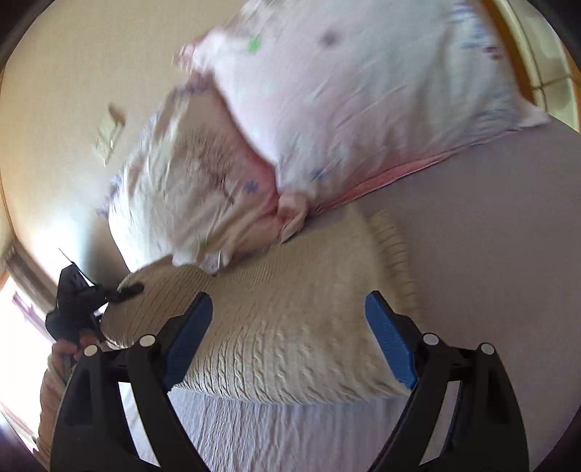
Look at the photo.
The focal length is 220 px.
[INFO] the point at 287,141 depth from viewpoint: 24.4 centimetres.
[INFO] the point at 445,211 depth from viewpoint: 17.0 centimetres.
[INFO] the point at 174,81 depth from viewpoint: 32.0 centimetres.
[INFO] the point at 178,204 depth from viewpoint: 33.2 centimetres.
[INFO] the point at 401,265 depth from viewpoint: 16.7 centimetres.
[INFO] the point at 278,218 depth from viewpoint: 32.9 centimetres.
